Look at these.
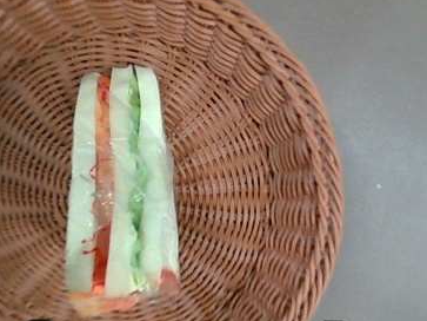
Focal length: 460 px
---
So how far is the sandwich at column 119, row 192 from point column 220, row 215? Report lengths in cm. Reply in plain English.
The Euclidean distance from the sandwich at column 119, row 192 to point column 220, row 215 measures 10.3 centimeters.
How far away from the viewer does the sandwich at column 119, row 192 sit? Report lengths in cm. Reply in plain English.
From the lens, the sandwich at column 119, row 192 is about 23.0 centimeters away.
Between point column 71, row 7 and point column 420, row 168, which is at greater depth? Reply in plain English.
Seen from the camera, of point column 71, row 7 and point column 420, row 168 the further one is point column 420, row 168.
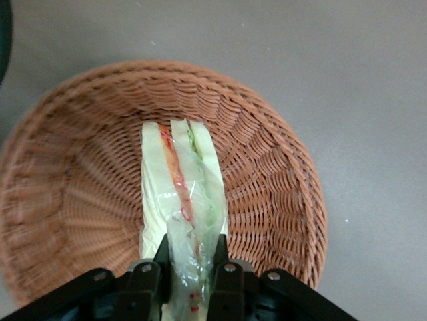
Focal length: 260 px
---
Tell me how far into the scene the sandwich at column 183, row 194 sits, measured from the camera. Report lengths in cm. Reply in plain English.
The distance from the camera to the sandwich at column 183, row 194 is 15.5 centimeters.
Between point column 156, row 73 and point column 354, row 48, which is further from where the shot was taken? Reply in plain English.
Between point column 354, row 48 and point column 156, row 73, the object deeper in the scene is point column 354, row 48.
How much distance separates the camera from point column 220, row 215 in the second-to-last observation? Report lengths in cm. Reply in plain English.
The camera is separated from point column 220, row 215 in the second-to-last observation by 31.5 centimeters.
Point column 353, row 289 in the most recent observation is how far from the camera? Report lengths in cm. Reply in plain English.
The estimated depth of point column 353, row 289 in the most recent observation from the camera is 28.0 centimeters.
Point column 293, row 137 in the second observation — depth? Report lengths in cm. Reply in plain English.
The depth of point column 293, row 137 in the second observation is 20.4 centimeters.
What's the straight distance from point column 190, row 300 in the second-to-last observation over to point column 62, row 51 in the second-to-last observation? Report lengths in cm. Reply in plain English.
Measured point to point, point column 190, row 300 in the second-to-last observation and point column 62, row 51 in the second-to-last observation are 19.3 centimeters apart.
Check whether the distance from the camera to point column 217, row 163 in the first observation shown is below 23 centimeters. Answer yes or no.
No
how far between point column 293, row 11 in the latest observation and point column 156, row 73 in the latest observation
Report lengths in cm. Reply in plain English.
Measured point to point, point column 293, row 11 in the latest observation and point column 156, row 73 in the latest observation are 14.8 centimeters apart.
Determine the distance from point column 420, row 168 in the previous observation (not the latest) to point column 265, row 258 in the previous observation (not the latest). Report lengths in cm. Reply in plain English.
The distance of point column 420, row 168 in the previous observation (not the latest) from point column 265, row 258 in the previous observation (not the latest) is about 13.2 centimeters.
